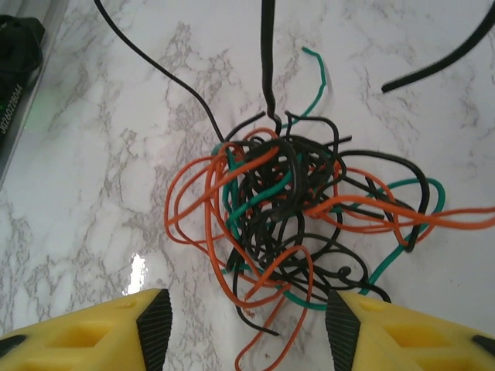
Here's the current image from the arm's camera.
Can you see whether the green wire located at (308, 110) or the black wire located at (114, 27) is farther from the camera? The black wire.
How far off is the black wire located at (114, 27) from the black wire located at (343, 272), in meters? 0.271 meters.
